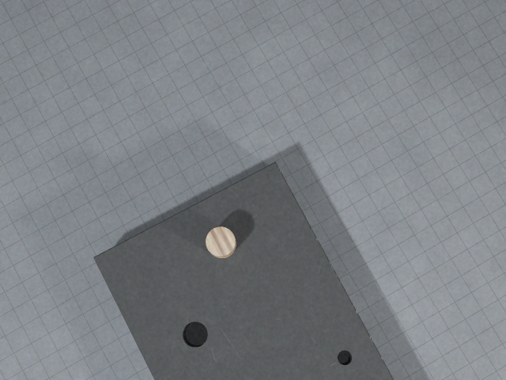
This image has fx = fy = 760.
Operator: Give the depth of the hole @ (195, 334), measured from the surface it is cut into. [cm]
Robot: 1.7 cm
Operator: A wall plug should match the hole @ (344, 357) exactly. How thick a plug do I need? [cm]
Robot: 0.7 cm
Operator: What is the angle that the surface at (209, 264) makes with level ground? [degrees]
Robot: 0°
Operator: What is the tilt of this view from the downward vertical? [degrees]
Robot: 8°
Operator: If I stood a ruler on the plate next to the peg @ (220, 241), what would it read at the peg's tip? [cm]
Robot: 1.7 cm
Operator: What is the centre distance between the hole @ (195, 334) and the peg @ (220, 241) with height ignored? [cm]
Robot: 4.9 cm
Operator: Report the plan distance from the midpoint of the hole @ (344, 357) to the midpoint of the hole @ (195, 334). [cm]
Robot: 7.8 cm
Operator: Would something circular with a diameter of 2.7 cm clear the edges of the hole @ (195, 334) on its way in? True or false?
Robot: false
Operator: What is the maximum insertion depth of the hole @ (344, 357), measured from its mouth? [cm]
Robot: 1.2 cm
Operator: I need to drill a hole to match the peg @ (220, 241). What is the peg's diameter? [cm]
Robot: 1.5 cm
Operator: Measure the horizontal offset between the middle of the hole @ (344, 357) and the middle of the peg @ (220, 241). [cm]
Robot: 8.7 cm
